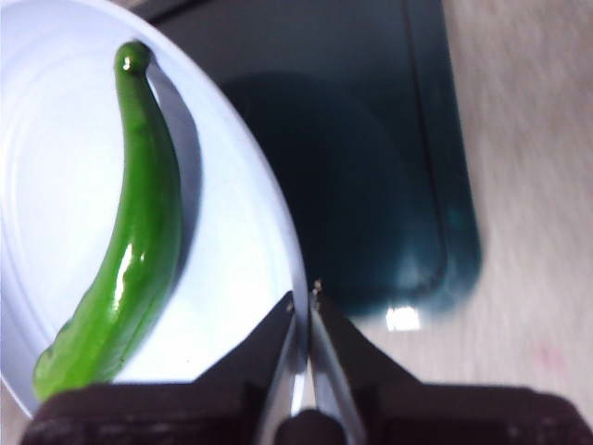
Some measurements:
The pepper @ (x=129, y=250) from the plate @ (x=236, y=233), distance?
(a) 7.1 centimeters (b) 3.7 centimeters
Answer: (b)
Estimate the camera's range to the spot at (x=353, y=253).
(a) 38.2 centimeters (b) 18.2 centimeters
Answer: (b)
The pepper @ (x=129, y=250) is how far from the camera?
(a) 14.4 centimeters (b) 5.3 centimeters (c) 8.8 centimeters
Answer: (a)
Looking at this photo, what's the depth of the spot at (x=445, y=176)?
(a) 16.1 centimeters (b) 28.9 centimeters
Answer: (a)
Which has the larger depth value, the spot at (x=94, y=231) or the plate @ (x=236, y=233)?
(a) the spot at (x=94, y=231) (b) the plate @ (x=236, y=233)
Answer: (a)
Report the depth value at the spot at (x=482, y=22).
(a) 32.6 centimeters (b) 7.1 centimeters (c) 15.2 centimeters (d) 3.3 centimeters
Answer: (c)
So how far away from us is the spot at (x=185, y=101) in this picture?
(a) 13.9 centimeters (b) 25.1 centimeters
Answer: (a)
